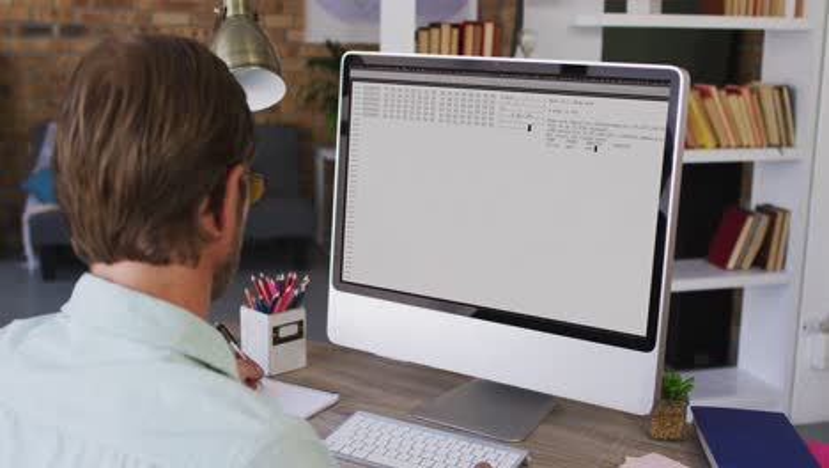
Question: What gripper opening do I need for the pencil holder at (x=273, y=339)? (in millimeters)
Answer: Just about 103 mm.

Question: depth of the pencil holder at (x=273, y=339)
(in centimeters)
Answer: It's about 235.0 cm away.

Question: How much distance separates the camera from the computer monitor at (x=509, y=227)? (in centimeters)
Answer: 213.5 cm.

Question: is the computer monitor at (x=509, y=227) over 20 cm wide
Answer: Yes.

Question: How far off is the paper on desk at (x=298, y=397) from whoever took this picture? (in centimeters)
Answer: The depth is 224.4 cm.

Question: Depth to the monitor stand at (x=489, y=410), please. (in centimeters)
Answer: I'd say 219.3 cm.

